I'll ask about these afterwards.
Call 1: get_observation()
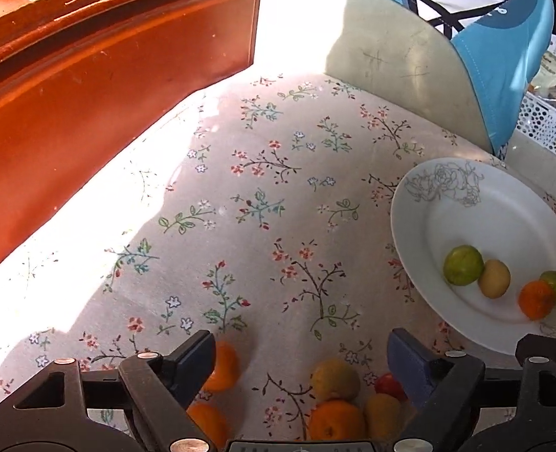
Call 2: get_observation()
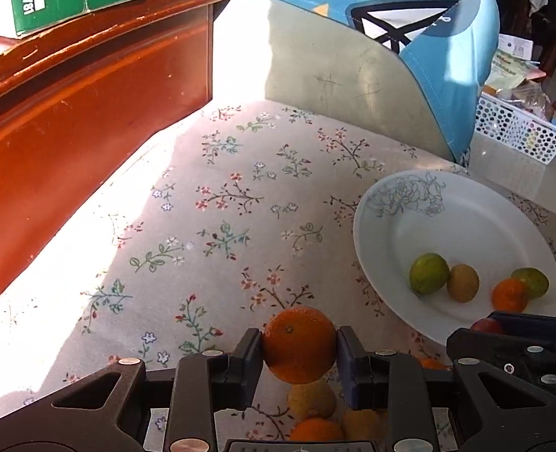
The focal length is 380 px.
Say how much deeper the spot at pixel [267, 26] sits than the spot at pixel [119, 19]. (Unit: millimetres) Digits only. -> 142
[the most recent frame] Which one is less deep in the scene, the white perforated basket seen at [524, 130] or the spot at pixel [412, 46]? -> spot at pixel [412, 46]
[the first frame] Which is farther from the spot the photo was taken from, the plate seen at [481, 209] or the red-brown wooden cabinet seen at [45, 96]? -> plate
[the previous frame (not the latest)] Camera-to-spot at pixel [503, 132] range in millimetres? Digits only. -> 367
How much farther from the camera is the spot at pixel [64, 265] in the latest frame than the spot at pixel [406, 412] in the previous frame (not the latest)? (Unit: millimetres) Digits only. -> 73
